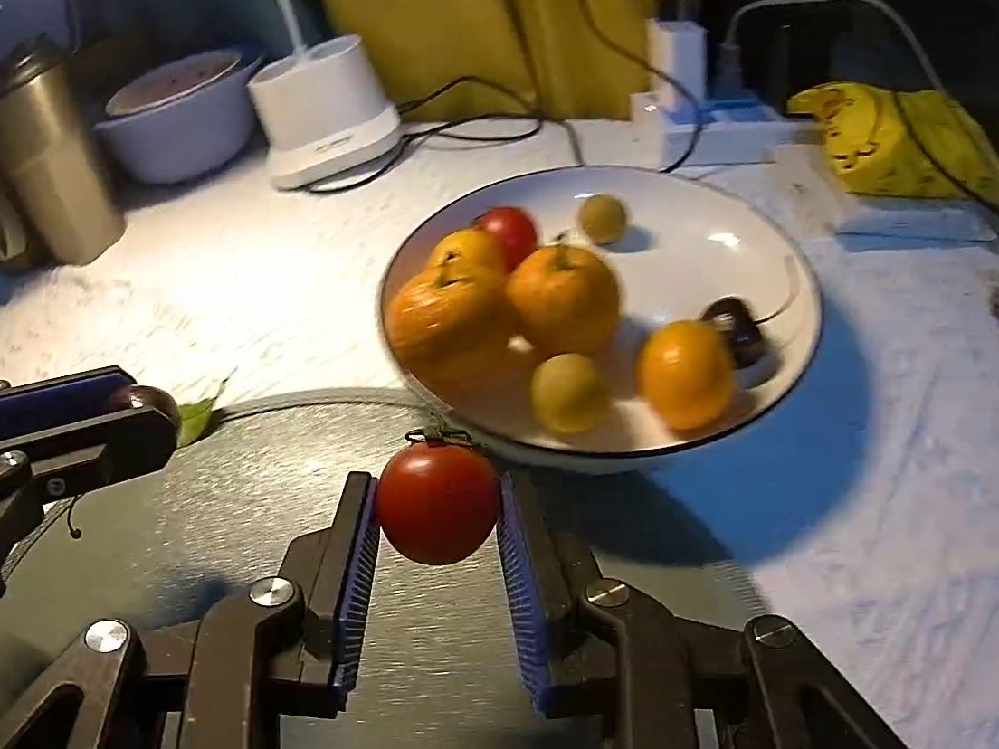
What's the grasp width for the small red tomato at x=438, y=505 in inches?
Answer: Approximately 1.0 inches.
Depth of the metal tumbler at x=46, y=156 from the viewer in inches?
Answer: Approximately 11.5 inches.
Which is nearer in depth, the white bowl at x=742, y=255 or the lidded bowl at x=181, y=120?
Answer: The white bowl.
From this vantage point, how far off is the yellow bag at x=896, y=137 in inches?
Answer: Approximately 7.8 inches.
Compute the norm of the vector from the lidded bowl at x=181, y=120 to the yellow bag at x=896, y=137. [inches]
Answer: Approximately 17.7 inches.
